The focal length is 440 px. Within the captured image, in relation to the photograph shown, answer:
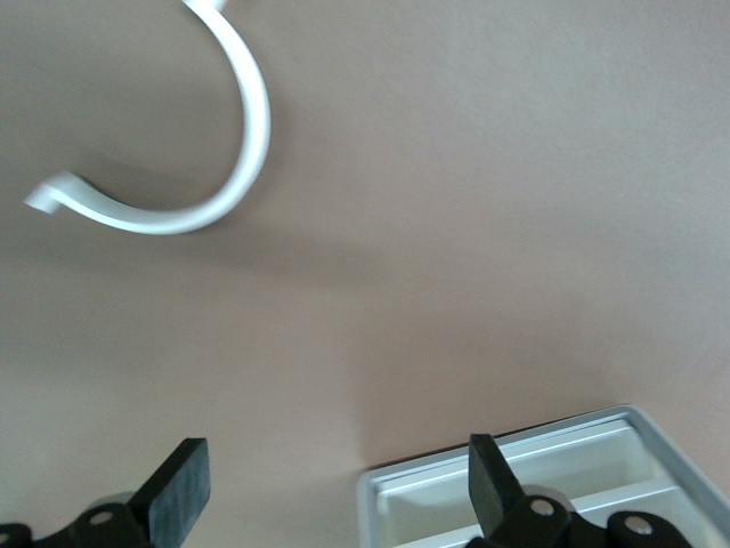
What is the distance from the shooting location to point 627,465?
0.408 meters

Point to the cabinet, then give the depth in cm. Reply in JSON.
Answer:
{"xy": [559, 462], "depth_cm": 41.1}

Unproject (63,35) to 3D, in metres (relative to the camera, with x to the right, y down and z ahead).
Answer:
(-0.188, -0.149, 0.270)

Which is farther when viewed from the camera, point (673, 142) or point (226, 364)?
point (226, 364)

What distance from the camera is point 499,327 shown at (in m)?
0.383

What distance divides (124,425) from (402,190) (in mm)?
331

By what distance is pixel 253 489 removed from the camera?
45.3cm

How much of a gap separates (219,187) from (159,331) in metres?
0.137

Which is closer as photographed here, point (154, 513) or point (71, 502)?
point (154, 513)

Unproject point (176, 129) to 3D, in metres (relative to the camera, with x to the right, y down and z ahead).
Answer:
(-0.130, -0.101, 0.297)

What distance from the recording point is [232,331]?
1.211 feet

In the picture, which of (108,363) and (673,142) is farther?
(108,363)

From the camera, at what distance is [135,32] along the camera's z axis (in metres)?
0.271

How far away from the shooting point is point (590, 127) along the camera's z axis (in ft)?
1.028

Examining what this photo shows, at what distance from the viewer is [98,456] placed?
421 mm

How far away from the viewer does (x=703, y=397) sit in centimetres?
43.2

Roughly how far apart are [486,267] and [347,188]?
0.423 ft

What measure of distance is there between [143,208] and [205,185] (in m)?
0.050
